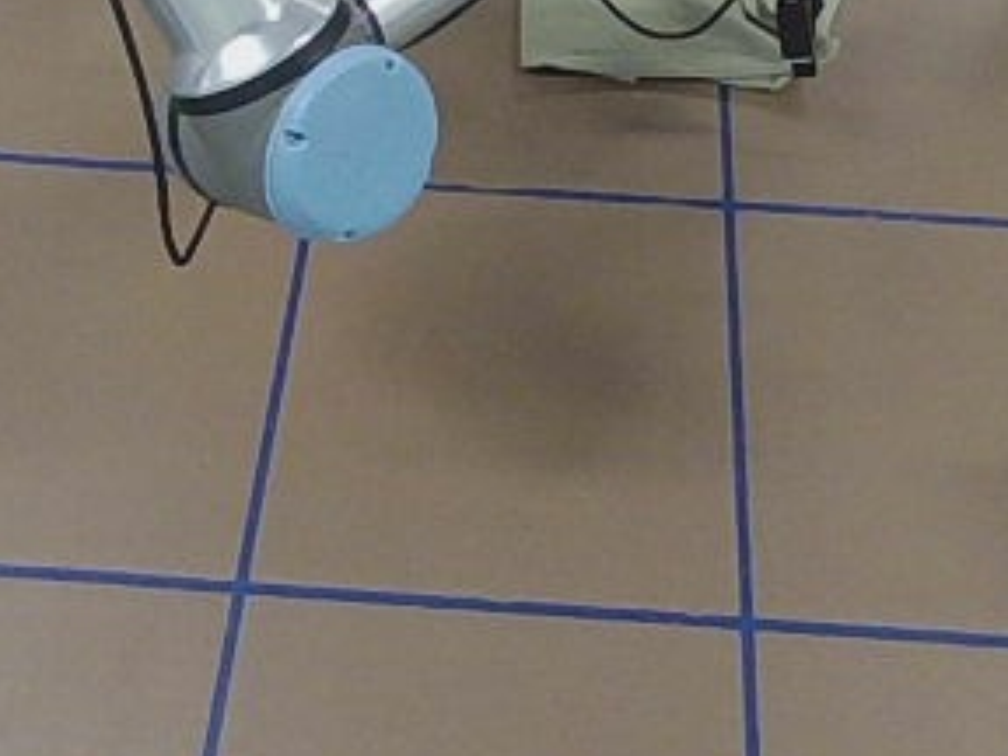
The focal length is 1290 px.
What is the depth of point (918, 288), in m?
1.181
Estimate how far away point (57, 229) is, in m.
1.217
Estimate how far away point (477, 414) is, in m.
1.105
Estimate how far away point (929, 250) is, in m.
1.207
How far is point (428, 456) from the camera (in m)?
1.083
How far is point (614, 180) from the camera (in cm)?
125.0
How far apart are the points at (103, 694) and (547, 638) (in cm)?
33.8
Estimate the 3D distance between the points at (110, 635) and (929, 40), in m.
0.978
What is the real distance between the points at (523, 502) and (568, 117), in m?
0.416
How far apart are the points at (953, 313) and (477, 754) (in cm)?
57.4
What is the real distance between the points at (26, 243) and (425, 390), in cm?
40.5
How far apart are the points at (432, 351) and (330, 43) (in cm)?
46.9
